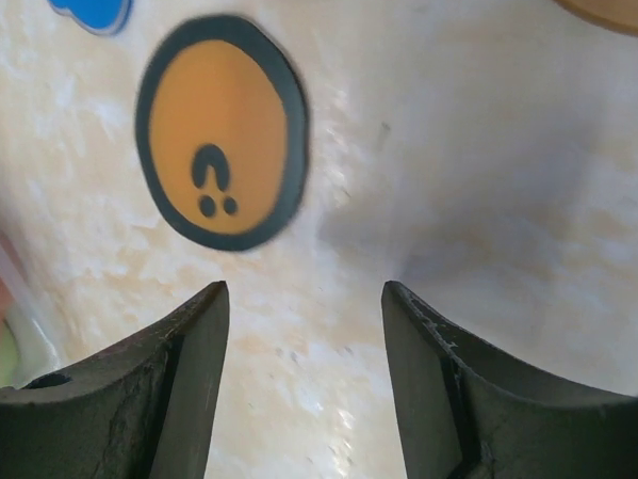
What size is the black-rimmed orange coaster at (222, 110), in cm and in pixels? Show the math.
True size ~ 8.8 cm
Opposite edges: (222, 15), (222, 250)
Size in the image = 250 - 15 = 235 px
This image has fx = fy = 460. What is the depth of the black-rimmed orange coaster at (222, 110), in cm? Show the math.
Distance = focal length * true size / size in the image = 460 * 8.8 / 235 = 17.2 cm
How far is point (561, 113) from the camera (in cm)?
11.4
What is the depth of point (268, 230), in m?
0.174
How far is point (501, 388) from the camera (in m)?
0.066
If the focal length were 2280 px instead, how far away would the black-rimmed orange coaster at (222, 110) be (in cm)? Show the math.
Distance = focal length * true size / size in the image = 2280 * 8.8 / 235 = 85.4 cm
